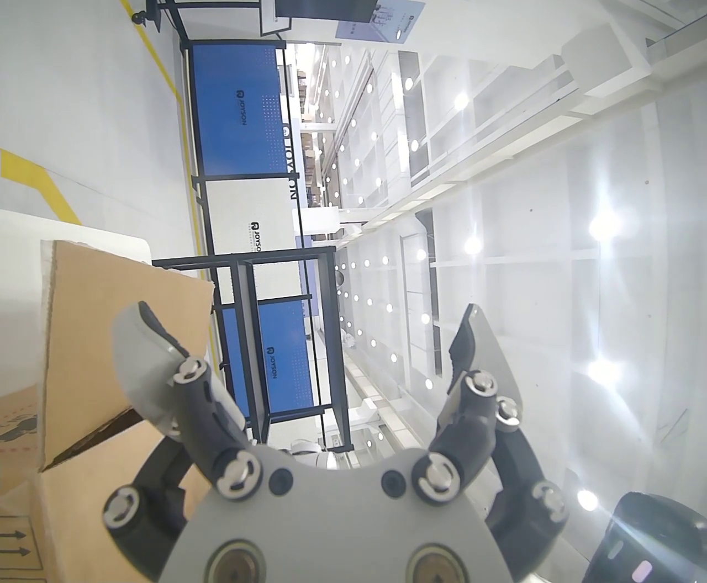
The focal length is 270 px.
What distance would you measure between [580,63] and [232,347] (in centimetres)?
524.1

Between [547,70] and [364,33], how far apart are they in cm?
241.0

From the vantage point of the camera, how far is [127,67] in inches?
60.76

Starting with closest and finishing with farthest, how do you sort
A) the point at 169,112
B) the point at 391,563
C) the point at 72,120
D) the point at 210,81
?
1. the point at 391,563
2. the point at 72,120
3. the point at 169,112
4. the point at 210,81

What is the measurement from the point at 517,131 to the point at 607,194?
1.423m

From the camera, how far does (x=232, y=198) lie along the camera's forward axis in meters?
2.908

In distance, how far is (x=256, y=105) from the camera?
2783 mm

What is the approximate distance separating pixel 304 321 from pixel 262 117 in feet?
7.581

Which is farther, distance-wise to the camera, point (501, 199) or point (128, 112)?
point (501, 199)

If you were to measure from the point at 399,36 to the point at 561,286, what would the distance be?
3701 millimetres

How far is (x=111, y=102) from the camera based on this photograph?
1398 mm

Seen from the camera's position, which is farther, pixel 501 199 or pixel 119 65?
pixel 501 199

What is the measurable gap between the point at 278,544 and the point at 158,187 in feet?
8.372

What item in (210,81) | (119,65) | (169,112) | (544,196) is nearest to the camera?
(119,65)

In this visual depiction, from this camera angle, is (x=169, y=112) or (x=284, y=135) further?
(x=284, y=135)

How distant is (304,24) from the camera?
2406 millimetres

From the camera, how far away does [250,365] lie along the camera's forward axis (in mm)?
962

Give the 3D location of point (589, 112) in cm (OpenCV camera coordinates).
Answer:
(340.6, -249.2, 325.6)

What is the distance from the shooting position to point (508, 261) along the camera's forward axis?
407.4cm

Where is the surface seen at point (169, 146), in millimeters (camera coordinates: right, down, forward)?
(-1468, -1317, 2231)

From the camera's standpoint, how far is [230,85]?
2.697 metres

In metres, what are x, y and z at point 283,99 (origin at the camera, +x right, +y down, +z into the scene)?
(-0.603, -2.200, 2.865)

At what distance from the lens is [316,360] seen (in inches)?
128.52
